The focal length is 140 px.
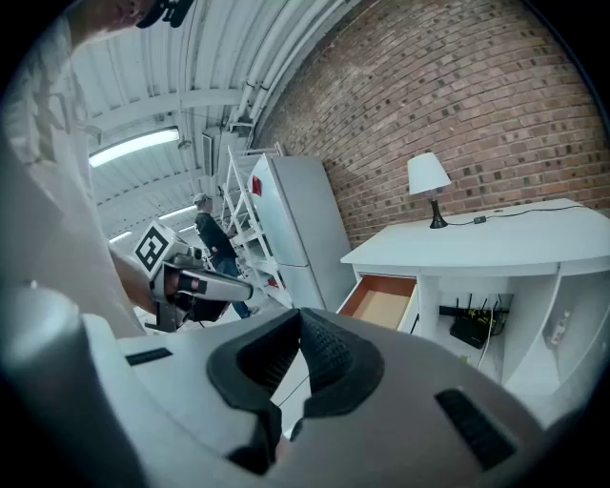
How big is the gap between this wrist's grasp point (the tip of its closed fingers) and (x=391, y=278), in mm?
647

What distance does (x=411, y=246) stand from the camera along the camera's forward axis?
54.4 centimetres

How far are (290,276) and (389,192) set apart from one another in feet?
3.52

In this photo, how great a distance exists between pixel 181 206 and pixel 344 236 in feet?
16.14

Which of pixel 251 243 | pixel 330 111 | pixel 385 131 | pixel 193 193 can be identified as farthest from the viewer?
pixel 193 193

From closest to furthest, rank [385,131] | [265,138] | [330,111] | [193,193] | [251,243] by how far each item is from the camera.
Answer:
[385,131] → [330,111] → [265,138] → [251,243] → [193,193]

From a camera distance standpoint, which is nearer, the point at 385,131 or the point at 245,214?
the point at 385,131

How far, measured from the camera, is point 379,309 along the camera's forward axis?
23.94 inches

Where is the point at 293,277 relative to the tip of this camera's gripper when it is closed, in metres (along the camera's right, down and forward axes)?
(-0.086, 0.287, 1.132)

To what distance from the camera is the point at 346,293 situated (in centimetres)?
124.5

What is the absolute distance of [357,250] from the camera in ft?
2.53

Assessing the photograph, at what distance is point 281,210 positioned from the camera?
98.7 centimetres

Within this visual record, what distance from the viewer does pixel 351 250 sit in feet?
4.39

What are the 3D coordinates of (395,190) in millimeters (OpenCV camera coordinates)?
(651, -350, 895)

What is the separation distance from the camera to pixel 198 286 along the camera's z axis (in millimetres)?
172

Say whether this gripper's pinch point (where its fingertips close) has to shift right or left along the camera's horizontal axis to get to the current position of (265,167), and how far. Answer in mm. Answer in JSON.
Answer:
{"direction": "left", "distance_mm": 267}

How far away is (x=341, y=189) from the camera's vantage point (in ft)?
4.12

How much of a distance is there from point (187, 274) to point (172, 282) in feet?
0.10

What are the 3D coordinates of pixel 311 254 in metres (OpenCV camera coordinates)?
(0.056, 0.110, 1.062)

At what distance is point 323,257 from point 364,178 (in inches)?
28.11

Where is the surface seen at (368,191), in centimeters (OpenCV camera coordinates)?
(51.8, -38.5, 106.2)

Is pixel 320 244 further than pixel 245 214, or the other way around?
pixel 245 214

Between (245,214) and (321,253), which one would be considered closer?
(321,253)

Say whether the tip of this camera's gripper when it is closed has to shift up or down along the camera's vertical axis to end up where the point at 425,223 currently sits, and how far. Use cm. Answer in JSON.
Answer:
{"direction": "up", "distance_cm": 15.0}

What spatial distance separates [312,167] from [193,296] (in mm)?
1228

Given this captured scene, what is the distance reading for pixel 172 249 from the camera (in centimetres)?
17.6

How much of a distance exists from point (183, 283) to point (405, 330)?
700 mm
